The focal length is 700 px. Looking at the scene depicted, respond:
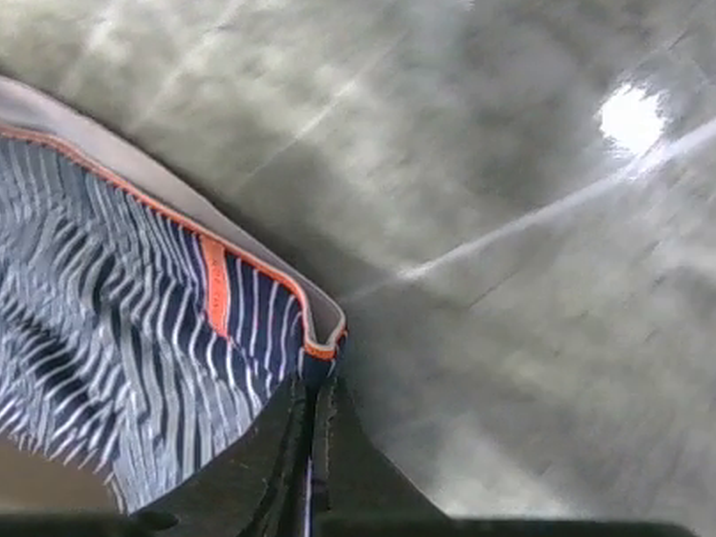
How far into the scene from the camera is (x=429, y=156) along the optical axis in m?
0.141

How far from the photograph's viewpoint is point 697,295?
11.3cm

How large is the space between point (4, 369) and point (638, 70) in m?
0.306

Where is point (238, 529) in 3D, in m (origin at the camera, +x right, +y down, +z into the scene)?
(-0.012, 0.026, 0.068)

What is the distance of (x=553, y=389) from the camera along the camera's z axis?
137 millimetres

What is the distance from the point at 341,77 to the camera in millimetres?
150

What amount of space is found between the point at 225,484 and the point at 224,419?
12.6 cm

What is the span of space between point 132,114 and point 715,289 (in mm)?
166

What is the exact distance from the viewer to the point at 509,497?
0.152 meters

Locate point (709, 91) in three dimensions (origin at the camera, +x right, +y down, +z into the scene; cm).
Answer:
(5.1, -2.6, 10.4)

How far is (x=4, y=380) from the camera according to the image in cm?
32.3

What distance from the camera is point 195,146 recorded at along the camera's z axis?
19.2 centimetres

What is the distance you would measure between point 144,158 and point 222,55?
0.157ft

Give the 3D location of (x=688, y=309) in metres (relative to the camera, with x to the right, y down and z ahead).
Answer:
(0.054, 0.007, 0.115)

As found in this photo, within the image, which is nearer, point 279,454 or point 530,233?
point 279,454

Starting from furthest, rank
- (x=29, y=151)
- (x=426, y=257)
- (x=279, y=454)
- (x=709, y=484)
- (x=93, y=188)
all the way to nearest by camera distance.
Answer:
(x=29, y=151)
(x=93, y=188)
(x=426, y=257)
(x=709, y=484)
(x=279, y=454)

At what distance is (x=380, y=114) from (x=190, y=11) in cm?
6.5

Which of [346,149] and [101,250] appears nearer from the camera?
[346,149]

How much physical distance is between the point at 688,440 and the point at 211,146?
0.133 meters

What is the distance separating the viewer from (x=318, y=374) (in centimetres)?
13.5

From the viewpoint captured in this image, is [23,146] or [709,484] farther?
[23,146]

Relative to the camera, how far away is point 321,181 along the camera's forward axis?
0.536ft

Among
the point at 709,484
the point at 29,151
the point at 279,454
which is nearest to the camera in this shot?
the point at 279,454
